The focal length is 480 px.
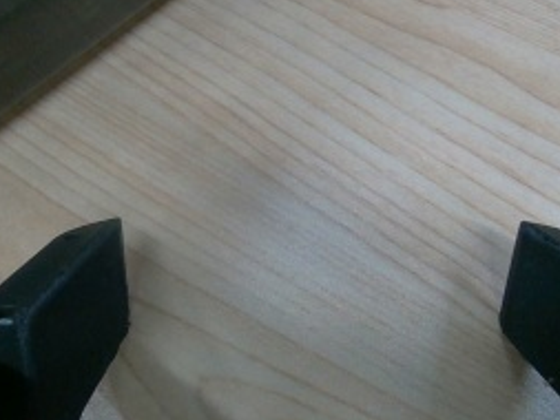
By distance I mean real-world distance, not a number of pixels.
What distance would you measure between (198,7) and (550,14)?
4.23 inches

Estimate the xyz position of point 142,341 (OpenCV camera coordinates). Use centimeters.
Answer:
(-2.8, 2.7, 9.7)

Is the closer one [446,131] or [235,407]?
[235,407]

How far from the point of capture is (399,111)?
130 mm

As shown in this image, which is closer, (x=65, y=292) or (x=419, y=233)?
(x=65, y=292)

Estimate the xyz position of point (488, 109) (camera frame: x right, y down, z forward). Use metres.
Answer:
(0.056, -0.027, 0.131)

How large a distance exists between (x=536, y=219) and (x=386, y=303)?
43 mm

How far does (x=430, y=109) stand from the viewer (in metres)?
0.130

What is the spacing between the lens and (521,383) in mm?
95

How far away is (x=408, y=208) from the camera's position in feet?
0.376

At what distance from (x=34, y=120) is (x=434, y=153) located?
105mm

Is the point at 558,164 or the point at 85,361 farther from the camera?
the point at 558,164

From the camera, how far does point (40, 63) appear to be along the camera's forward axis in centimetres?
13.2

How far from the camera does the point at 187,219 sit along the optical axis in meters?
0.112

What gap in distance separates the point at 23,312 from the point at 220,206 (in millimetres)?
60

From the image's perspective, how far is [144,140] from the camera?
123 mm

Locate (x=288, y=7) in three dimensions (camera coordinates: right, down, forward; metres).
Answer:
(0.003, -0.062, 0.150)

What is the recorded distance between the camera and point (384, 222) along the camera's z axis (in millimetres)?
113

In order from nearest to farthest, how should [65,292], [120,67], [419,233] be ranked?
[65,292] → [419,233] → [120,67]

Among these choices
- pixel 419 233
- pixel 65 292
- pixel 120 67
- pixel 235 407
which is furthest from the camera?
pixel 120 67

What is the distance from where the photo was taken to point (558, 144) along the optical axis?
125mm

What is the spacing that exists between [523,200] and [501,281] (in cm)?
2.3

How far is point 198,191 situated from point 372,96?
0.055m
